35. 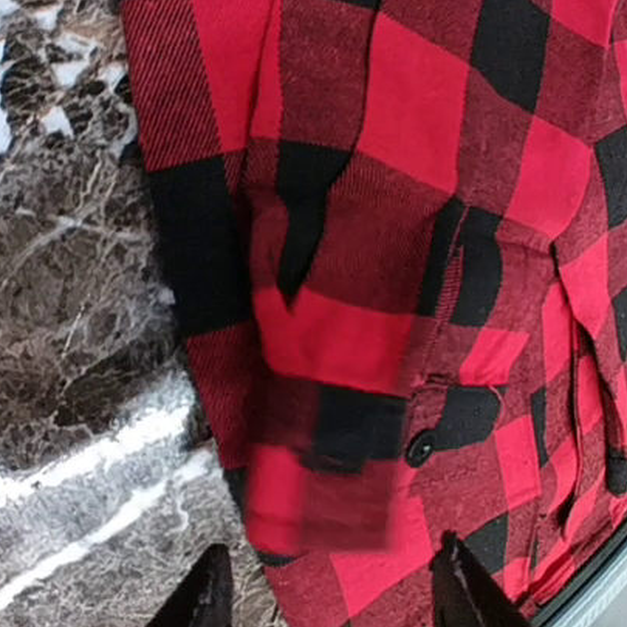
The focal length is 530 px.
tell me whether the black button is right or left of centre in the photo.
Right.
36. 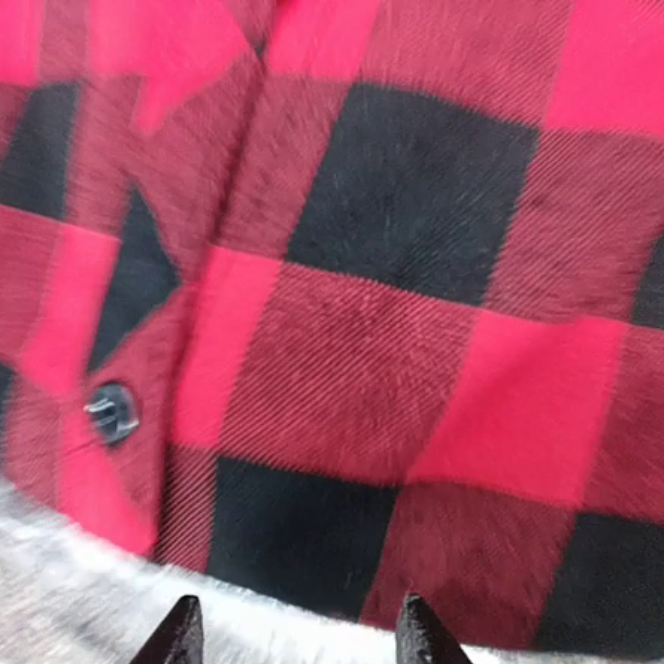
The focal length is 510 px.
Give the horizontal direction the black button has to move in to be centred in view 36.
Right.
